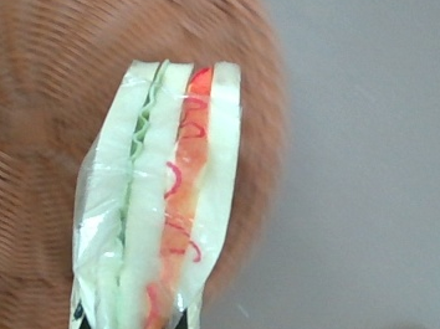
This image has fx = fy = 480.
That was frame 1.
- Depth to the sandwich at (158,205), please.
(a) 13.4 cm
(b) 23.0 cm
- (a) 13.4 cm
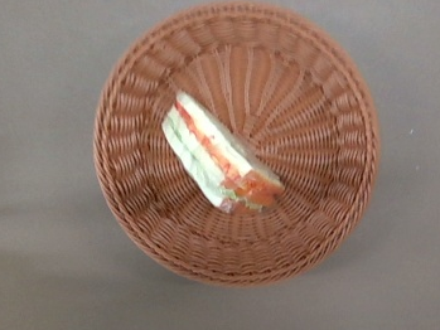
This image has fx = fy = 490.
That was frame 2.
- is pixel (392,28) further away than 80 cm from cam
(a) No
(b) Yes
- (a) No
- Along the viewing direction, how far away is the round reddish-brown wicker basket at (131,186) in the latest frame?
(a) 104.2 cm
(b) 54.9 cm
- (b) 54.9 cm
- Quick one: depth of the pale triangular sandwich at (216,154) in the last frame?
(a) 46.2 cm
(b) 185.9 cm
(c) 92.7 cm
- (a) 46.2 cm
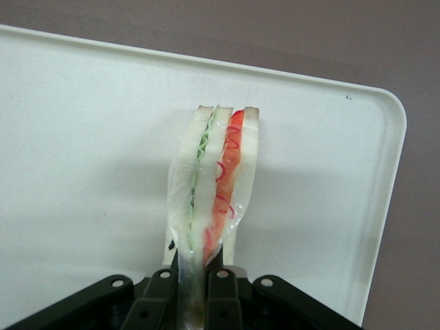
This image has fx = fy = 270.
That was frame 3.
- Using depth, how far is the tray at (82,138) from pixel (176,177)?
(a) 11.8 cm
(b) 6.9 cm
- (a) 11.8 cm
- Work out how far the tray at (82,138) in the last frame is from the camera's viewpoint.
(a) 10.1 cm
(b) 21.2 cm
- (b) 21.2 cm
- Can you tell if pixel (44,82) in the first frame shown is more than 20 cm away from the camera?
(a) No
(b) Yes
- (b) Yes
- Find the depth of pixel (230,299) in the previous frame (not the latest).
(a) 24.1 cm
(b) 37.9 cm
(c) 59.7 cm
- (c) 59.7 cm
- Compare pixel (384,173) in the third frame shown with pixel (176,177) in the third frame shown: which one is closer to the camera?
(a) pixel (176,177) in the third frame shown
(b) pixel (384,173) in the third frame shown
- (a) pixel (176,177) in the third frame shown
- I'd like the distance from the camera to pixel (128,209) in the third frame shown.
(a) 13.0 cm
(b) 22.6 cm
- (b) 22.6 cm
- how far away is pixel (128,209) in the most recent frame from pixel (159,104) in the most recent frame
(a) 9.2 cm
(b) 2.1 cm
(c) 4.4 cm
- (a) 9.2 cm
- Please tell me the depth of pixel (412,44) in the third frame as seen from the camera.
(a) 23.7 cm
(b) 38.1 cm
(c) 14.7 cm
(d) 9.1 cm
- (a) 23.7 cm
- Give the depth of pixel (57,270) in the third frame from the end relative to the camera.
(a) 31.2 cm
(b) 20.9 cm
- (a) 31.2 cm
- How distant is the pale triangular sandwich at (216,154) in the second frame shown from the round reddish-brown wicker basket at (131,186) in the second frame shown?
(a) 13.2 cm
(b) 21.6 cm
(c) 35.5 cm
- (a) 13.2 cm
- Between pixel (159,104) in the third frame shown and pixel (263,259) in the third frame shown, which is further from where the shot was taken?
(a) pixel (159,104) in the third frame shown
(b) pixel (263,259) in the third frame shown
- (b) pixel (263,259) in the third frame shown
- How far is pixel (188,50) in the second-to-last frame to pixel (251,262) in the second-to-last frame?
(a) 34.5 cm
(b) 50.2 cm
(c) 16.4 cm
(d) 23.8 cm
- (d) 23.8 cm
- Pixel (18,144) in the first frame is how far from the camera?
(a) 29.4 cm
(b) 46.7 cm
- (a) 29.4 cm
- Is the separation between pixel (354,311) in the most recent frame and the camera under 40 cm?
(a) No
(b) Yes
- (b) Yes
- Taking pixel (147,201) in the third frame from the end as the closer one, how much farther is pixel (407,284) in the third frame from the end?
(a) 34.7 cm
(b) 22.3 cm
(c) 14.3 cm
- (b) 22.3 cm
